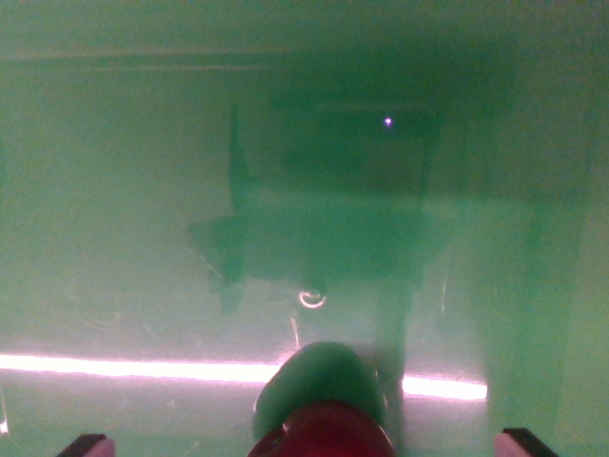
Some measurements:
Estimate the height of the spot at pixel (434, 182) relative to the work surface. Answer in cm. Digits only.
0.0
